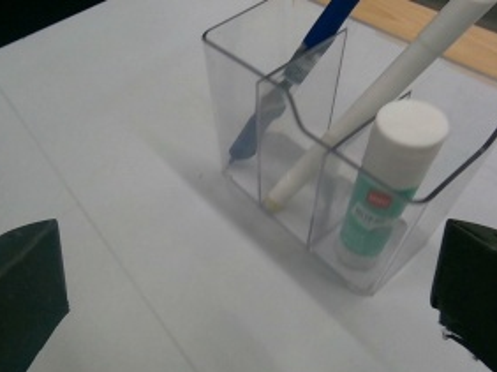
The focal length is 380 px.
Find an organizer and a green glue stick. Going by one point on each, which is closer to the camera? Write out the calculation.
Organizer: pixel (286, 113), depth ≈ 16.4 cm
Green glue stick: pixel (409, 133), depth ≈ 14.1 cm
Comparison: 14.1 < 16.4
Closer: green glue stick
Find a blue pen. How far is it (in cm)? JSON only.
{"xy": [326, 27], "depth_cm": 18.3}
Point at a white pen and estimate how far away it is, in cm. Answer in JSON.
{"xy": [437, 37], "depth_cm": 14.8}
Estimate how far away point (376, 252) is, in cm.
17.3
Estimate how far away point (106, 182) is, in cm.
27.4
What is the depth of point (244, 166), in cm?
23.0
